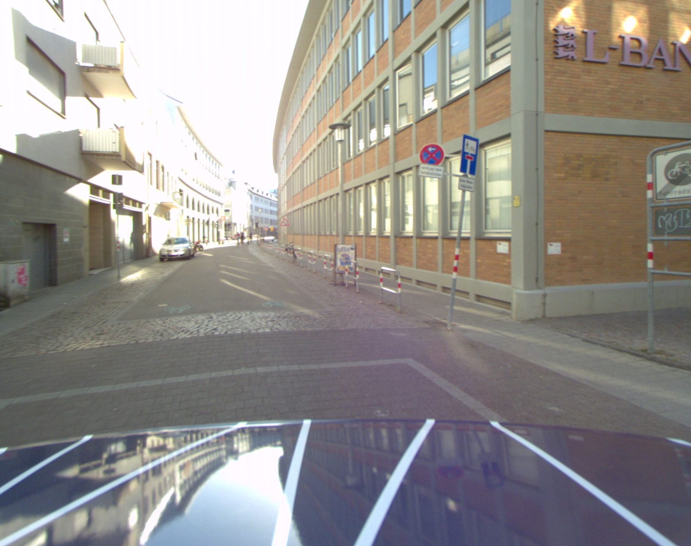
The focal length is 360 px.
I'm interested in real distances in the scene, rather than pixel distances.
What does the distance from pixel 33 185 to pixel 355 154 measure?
1101cm

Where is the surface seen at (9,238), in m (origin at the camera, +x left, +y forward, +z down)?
(8.13, 7.94, -0.81)

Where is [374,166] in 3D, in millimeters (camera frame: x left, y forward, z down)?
(-973, 12845, -3830)

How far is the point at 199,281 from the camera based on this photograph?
1205 cm

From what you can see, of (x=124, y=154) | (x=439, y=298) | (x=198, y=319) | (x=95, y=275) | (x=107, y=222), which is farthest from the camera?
(x=107, y=222)

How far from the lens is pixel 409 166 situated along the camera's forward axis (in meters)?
10.5

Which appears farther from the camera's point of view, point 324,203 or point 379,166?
point 324,203

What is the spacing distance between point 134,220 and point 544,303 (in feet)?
71.9

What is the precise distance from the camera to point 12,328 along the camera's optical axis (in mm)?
6555

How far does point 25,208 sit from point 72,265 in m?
3.33

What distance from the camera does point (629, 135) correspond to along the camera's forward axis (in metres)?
7.36

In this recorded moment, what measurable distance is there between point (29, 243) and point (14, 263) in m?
1.54

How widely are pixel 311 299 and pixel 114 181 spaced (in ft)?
33.4

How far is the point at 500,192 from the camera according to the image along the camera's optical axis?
7.57m

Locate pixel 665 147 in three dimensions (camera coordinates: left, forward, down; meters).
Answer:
(-6.26, 7.72, -2.53)

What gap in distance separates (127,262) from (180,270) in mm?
5934

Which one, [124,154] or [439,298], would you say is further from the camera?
[124,154]

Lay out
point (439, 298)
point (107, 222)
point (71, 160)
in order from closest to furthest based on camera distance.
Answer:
point (439, 298) < point (71, 160) < point (107, 222)

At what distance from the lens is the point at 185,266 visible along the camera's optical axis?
17317mm

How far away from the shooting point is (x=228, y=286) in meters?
11.1

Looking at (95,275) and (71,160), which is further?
(95,275)

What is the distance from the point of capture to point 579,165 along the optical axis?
7.12 m

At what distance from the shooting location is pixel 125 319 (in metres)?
7.18
